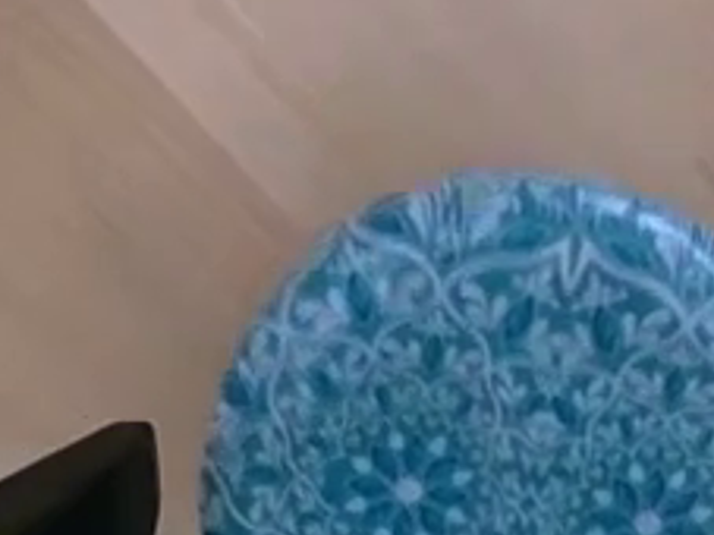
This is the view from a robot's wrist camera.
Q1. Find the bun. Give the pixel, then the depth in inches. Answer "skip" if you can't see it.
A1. skip

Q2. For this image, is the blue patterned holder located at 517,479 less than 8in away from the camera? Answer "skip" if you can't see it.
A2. yes

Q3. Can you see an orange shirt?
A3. no

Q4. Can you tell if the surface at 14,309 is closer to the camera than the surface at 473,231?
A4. no

